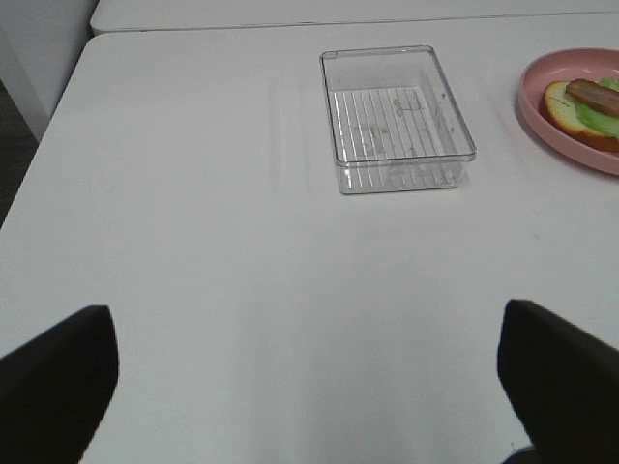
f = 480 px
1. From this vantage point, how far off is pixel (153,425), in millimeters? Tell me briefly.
Pixel (153,425) lies at roughly 339 millimeters from the camera.
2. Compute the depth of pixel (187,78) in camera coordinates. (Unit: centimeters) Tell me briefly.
Along the camera's viewing axis, pixel (187,78) is 61.0 centimeters out.
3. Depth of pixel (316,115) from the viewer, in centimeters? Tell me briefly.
From the viewpoint of this photo, pixel (316,115) is 56.0 centimeters away.
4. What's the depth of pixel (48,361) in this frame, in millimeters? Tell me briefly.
The estimated depth of pixel (48,361) from the camera is 91 millimeters.
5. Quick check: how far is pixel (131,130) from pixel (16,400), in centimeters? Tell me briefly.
The vector from pixel (131,130) to pixel (16,400) has a length of 50.5 centimeters.
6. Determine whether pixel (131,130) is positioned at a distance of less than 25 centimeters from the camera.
no
